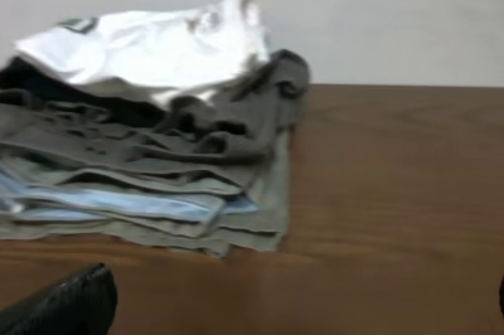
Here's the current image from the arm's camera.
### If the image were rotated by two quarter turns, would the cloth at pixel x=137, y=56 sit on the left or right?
Right

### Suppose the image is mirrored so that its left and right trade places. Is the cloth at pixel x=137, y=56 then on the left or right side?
Right

